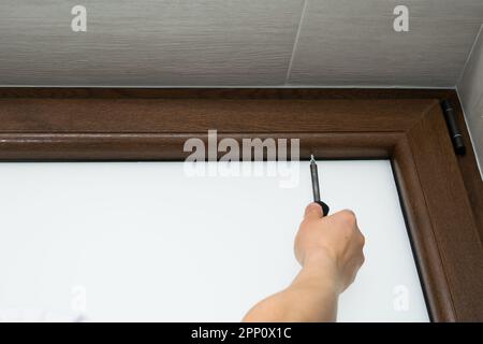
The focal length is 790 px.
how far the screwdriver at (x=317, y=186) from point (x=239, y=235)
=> about 0.14 metres
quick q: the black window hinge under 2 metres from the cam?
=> yes
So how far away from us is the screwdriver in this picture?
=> about 1.23 metres
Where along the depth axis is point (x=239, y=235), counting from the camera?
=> about 1.21 metres
